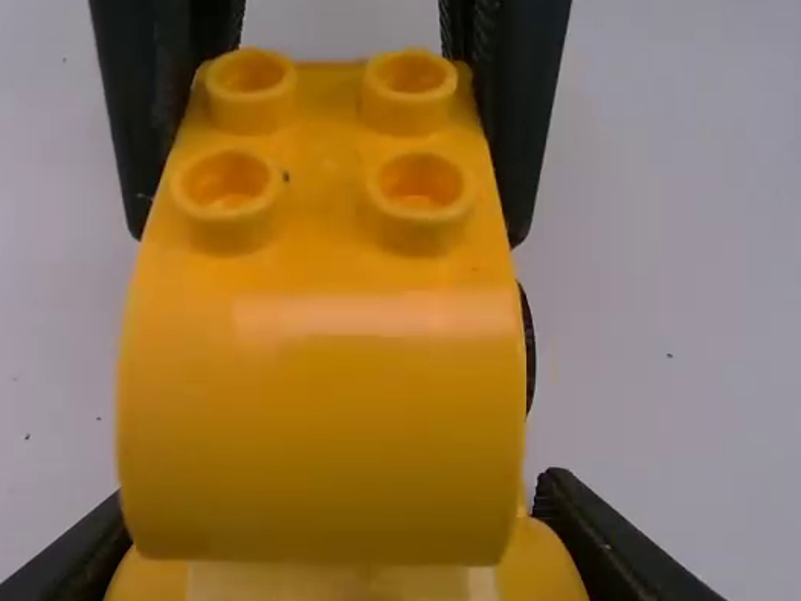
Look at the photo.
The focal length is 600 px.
Q1. I need to know whether the curved four-stud yellow brick at 324,408 is less than 0.9 inches from the hand's fingertips.
A1. no

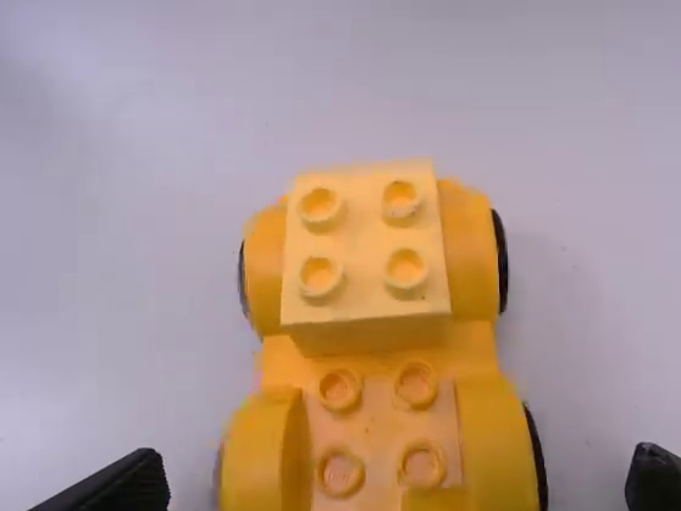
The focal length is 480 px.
Q2. I need to know whether the paler yellow square block is less than 3 inches from the hand's fingertips.
A2. yes

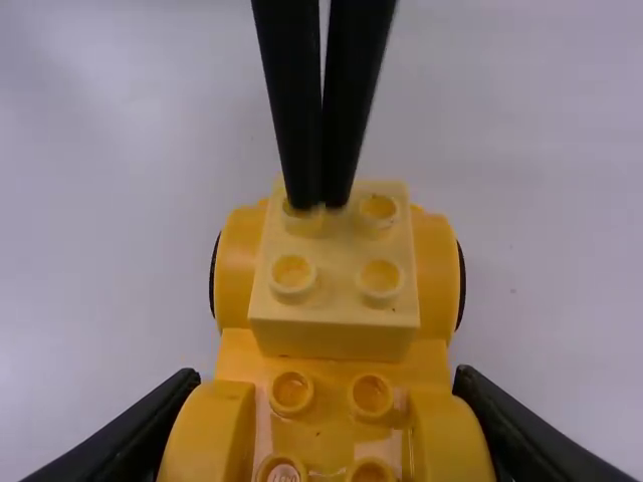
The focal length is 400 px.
Q3. I need to know whether the block is less than 0.6 inches from the hand's fingertips.
A3. no

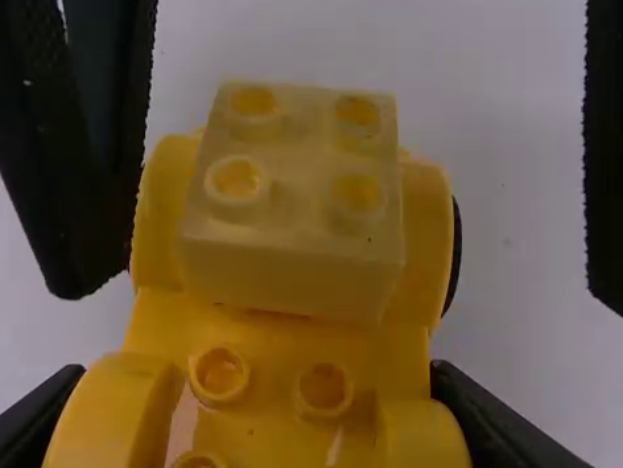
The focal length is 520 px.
Q4. I need to know whether the pale translucent block is less than 0.71 inches from the hand's fingertips.
A4. no

